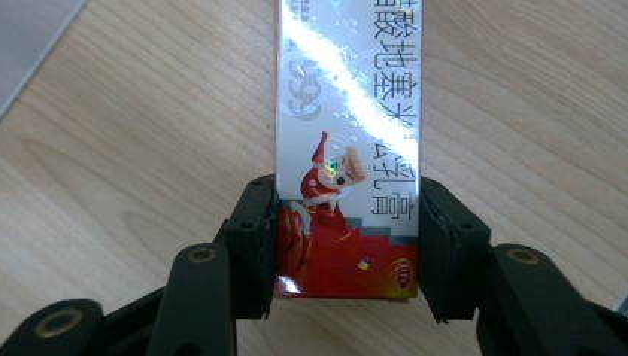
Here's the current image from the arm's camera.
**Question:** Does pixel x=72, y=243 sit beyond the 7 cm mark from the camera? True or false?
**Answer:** true

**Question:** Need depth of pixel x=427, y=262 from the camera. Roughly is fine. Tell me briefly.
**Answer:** Around 8 cm.

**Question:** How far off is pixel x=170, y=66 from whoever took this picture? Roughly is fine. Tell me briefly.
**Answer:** Depth: 13 cm.

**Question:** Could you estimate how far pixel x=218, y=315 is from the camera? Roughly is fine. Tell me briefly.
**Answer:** I'd say 5 cm.

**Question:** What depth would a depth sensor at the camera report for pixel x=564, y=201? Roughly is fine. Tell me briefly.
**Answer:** About 13 cm.

